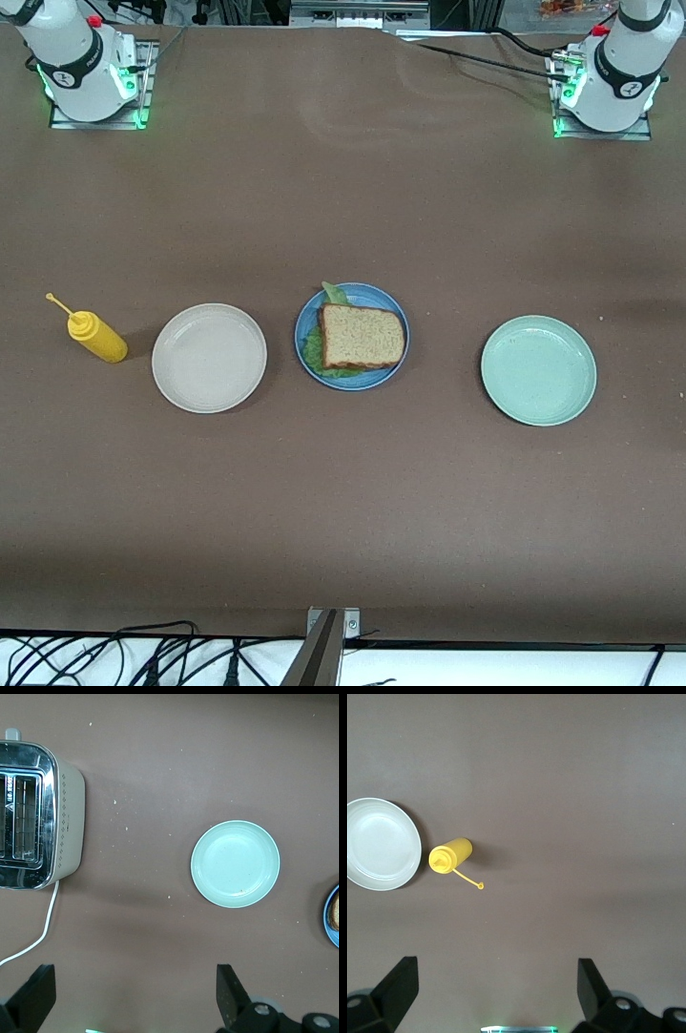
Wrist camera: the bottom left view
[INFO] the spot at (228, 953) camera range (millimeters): 671
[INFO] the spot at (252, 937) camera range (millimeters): 667
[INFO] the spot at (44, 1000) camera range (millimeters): 131
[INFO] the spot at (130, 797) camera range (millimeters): 617
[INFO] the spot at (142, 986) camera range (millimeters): 678
